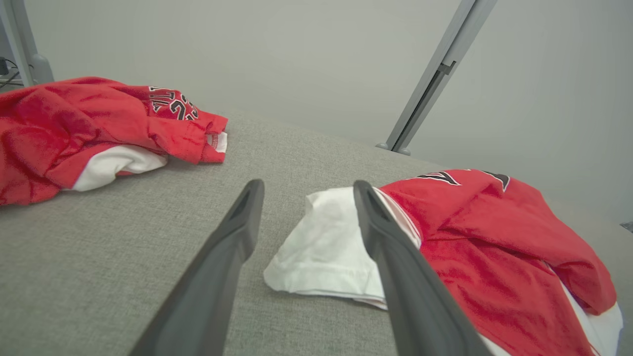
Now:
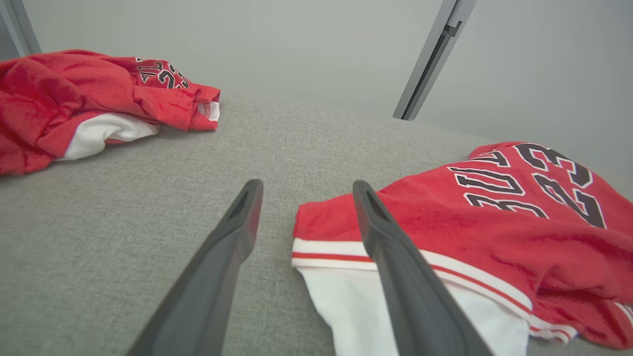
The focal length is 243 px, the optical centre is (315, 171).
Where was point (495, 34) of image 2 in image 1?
[486, 76]
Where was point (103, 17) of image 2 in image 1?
[106, 25]
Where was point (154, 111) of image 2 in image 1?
[166, 144]
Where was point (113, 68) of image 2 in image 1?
[128, 100]
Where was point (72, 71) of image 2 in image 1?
[88, 103]
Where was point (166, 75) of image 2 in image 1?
[178, 105]
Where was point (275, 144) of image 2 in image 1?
[281, 180]
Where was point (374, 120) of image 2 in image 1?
[373, 155]
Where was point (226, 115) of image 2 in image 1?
[233, 146]
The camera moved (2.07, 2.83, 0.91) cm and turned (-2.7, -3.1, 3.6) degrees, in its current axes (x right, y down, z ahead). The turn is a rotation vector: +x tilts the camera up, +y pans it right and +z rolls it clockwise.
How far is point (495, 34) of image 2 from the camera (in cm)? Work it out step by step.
Same point in image 1: (486, 76)
Lens distortion: too large to triangulate
Depth: about 56.3 cm
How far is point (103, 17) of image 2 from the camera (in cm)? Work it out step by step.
Same point in image 1: (106, 25)
Lens distortion: too large to triangulate
Depth: about 57.1 cm
